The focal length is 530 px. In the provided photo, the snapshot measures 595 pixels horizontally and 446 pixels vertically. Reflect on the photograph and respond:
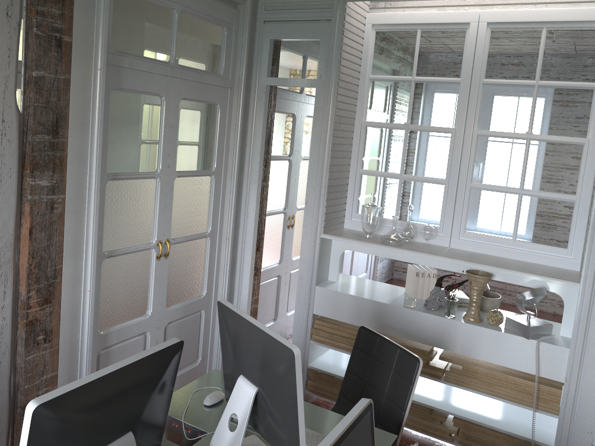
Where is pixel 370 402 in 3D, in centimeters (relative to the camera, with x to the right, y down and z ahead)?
(18, 43, 130)

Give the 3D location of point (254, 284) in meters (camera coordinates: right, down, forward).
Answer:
(-0.32, 0.45, 3.87)

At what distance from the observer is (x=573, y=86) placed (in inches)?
115

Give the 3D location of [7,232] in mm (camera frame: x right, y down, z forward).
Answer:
(-1235, 38, 2237)

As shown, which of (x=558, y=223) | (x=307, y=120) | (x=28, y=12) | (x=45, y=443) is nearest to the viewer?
(x=45, y=443)

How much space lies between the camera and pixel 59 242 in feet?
7.95

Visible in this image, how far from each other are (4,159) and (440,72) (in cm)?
249

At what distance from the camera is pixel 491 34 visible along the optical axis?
10.2 ft

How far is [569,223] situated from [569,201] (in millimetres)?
132

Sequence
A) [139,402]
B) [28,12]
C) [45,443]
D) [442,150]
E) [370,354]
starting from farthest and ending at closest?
[442,150] > [370,354] > [28,12] > [139,402] > [45,443]

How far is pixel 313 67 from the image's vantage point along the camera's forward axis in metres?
3.35

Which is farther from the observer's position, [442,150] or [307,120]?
[307,120]

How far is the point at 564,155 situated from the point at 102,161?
253 centimetres

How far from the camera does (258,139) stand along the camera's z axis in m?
3.55

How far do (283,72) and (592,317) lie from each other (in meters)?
2.30

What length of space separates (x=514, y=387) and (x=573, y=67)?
1814 millimetres

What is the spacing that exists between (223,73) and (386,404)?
85.6 inches

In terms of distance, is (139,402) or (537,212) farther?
(537,212)

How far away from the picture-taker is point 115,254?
279 cm

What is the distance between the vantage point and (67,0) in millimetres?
2226

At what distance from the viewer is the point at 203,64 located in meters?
3.17

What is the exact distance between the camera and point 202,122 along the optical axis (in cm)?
325

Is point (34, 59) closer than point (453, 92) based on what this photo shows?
Yes
